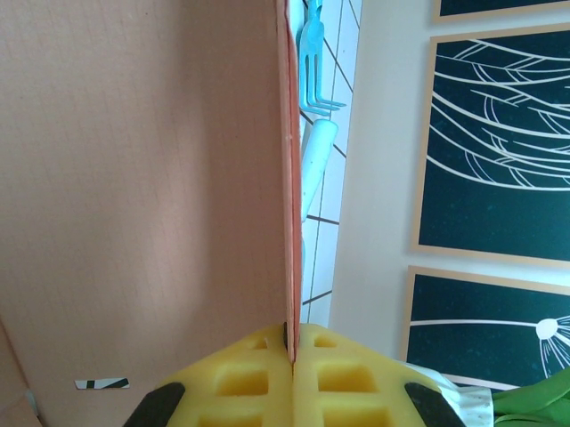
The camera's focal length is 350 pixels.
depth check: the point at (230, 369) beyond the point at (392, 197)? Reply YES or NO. NO
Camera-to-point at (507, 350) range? approx. 46.4 centimetres
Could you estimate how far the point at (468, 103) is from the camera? approx. 50.4 centimetres
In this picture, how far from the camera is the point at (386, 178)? approx. 53.7 centimetres
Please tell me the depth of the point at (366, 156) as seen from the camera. approx. 55.0 centimetres
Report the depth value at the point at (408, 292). approx. 51.5 centimetres
